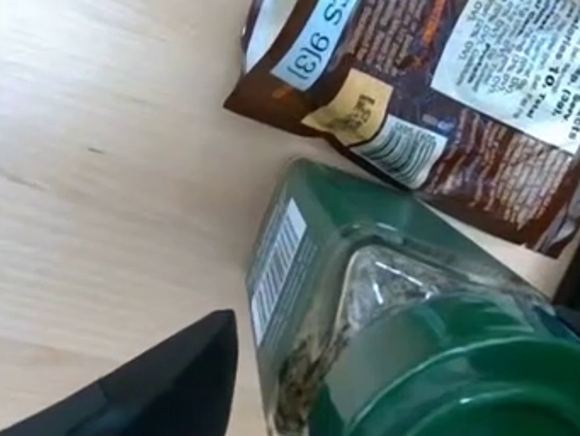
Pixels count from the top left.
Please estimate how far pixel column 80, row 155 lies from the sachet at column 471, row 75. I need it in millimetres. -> 109 millimetres.
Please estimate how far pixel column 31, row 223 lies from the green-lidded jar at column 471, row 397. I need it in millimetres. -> 136 millimetres.
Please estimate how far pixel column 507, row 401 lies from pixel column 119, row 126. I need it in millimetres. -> 126 millimetres.
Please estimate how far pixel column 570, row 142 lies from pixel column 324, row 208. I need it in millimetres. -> 97 millimetres.
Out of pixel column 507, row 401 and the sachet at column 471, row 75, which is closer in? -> Pixel column 507, row 401.
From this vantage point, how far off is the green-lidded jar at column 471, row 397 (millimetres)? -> 61 millimetres.
